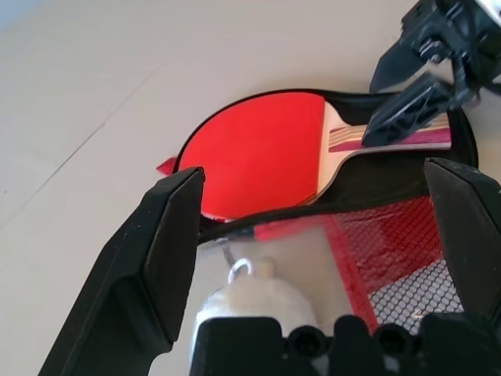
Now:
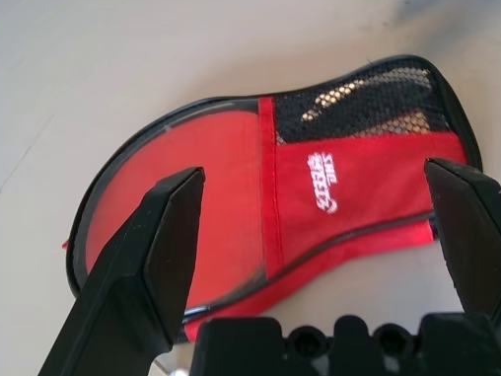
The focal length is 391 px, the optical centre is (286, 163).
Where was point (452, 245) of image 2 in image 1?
on the gripper
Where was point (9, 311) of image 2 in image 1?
[104, 224]
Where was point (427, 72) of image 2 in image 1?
moved
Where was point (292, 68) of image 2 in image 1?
[367, 75]
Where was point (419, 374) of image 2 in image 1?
on the gripper
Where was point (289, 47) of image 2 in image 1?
[366, 57]
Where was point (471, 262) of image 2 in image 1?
on the gripper
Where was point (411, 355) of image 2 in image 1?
on the gripper
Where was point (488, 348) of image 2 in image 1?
on the gripper
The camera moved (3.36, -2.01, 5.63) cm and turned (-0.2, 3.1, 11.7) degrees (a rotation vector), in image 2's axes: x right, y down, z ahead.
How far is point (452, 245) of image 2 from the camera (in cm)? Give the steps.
In image 1: it moves with the camera, so can't triangulate
Depth ≈ 10.6 cm
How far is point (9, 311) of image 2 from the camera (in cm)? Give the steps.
In image 1: (104, 224)
Lens distortion: small
With the camera's turn undone = (104, 224) rotated by (0.2, -3.1, -11.7) degrees = (94, 263)
Shift in x = 94 - 9 = 85 px
Pixels from centre = 94 - 286 = -192 px
Depth = (focal length × move right - pixels from centre × move ahead) / shift = (391 × 3.36 - (-192) × 5.63) / 85 = (1313.76 - (-1080.96)) / 85 = 2394.72 / 85 = 28.2 cm
